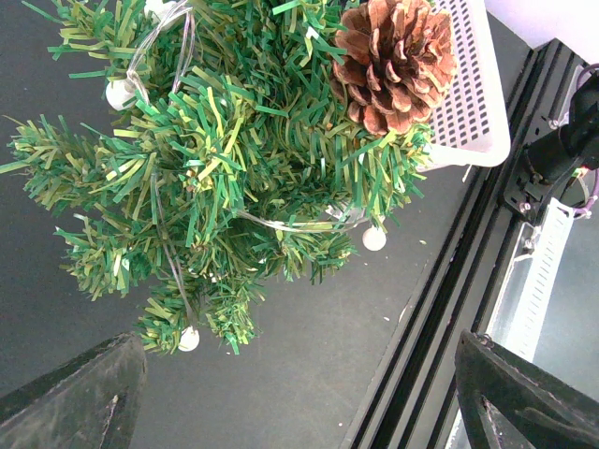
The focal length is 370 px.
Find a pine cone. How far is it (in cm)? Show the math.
Pixel: (398, 70)
Opposite edges: (333, 67), (456, 67)
Size in pixels = 456 − 333 = 123 px
True size ≈ 4.0 cm
Depth = focal length × true size ÷ size in pixels = 370 × 4.0 ÷ 123 = 12.0 cm
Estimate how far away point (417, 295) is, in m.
0.42
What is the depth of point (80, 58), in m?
0.38
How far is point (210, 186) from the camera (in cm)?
11.9
